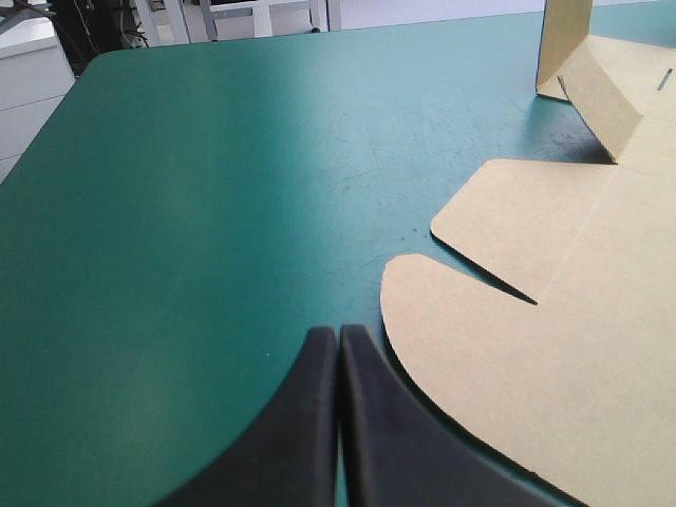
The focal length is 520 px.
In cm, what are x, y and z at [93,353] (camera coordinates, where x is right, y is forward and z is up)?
(-15.3, 33.6, -8.0)

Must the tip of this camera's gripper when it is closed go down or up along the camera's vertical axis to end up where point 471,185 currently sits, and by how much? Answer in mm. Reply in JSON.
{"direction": "up", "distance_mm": 67}

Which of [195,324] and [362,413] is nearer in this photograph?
[362,413]

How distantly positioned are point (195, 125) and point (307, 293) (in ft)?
0.922

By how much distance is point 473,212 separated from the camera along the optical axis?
0.412 meters

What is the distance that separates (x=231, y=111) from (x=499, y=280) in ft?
1.161

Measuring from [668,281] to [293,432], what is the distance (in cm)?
35.1

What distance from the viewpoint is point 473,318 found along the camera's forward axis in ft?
1.093

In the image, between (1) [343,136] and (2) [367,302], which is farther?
(1) [343,136]

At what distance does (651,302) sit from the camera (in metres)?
0.334

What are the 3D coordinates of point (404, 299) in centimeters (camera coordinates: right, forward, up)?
(4.7, 34.9, -4.8)

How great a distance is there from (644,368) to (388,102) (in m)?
0.359

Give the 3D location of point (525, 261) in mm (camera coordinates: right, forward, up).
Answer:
(134, 367, -24)

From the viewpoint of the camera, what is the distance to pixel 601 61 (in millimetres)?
590

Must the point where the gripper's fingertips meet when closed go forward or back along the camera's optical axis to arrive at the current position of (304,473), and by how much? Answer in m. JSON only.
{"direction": "back", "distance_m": 0.055}

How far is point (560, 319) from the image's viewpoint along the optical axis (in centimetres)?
32.8

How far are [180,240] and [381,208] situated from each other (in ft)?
0.535

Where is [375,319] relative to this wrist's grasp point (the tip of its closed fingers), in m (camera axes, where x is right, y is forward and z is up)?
(0.025, 0.218, -0.028)

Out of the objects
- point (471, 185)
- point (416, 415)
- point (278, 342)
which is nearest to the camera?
point (416, 415)

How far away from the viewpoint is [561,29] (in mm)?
557

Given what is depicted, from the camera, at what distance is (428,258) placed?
376mm

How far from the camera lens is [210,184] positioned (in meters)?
0.470

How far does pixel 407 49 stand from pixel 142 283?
1.490ft

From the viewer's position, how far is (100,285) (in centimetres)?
38.2

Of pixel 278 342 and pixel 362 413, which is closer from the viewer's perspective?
pixel 362 413

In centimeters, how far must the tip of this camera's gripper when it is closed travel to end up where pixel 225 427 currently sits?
19.8

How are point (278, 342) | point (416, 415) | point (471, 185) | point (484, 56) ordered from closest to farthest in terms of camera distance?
1. point (416, 415)
2. point (278, 342)
3. point (471, 185)
4. point (484, 56)
